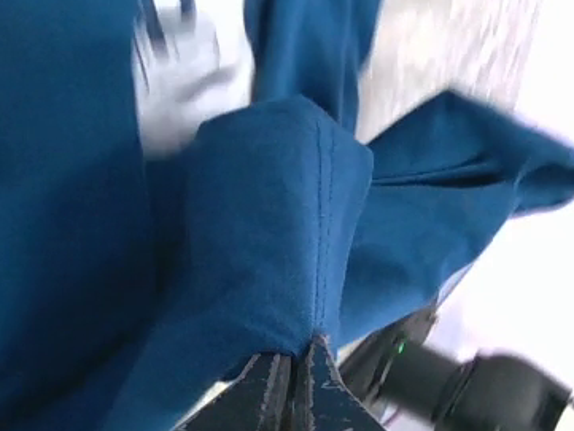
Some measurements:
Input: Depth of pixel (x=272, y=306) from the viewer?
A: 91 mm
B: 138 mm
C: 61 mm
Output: B
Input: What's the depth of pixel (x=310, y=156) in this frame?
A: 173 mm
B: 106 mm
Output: A
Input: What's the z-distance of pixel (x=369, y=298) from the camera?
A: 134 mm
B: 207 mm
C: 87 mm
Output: B
